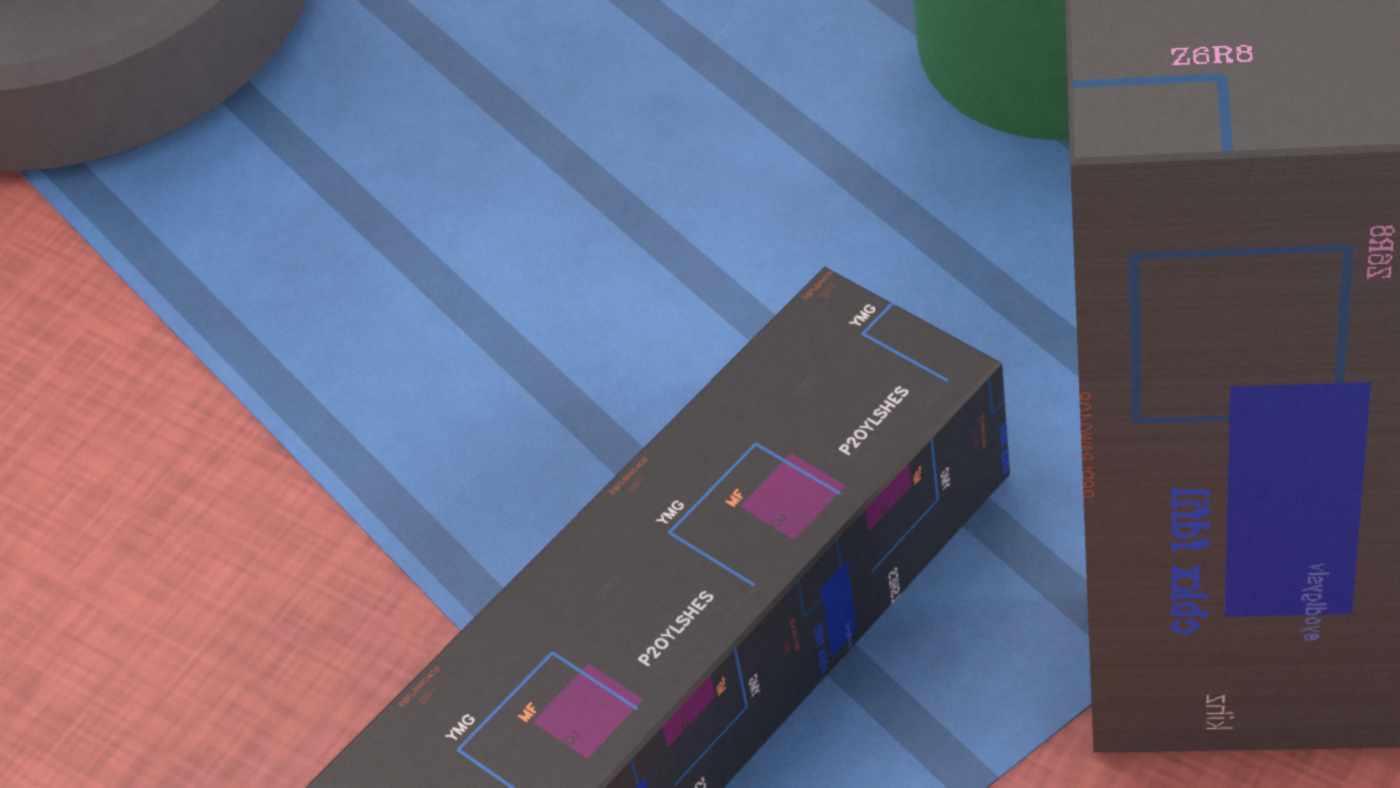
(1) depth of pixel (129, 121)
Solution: approximately 702 mm
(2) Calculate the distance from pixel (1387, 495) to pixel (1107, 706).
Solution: approximately 81 mm
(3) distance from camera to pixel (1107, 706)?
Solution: approximately 562 mm
